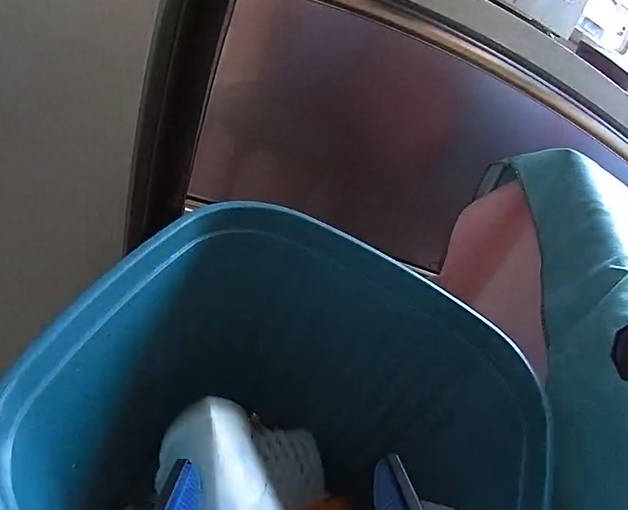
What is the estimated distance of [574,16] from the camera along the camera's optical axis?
0.597 metres

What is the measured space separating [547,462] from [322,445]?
144mm

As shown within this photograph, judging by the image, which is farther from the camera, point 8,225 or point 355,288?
point 8,225

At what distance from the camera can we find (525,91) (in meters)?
0.487

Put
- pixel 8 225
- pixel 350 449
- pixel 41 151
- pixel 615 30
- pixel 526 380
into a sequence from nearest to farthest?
pixel 526 380, pixel 350 449, pixel 41 151, pixel 8 225, pixel 615 30

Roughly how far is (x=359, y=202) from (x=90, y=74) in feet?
1.159

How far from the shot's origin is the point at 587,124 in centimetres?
49.9

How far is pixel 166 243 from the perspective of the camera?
0.596ft

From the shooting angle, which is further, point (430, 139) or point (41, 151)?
point (430, 139)

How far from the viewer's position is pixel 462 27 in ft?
1.484

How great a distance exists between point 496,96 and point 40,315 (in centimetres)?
66.4

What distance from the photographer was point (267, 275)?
225mm

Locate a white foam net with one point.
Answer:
(284,456)

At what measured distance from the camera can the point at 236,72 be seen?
0.497 meters

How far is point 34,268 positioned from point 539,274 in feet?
1.889

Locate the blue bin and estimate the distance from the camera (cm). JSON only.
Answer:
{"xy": [56, 390], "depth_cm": 13.2}

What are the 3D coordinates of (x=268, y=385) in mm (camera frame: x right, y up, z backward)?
(-26, -73, -256)

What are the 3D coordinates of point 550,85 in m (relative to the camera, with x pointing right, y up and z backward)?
(0.275, 0.212, -0.479)

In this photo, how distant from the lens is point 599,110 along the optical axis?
19.26 inches
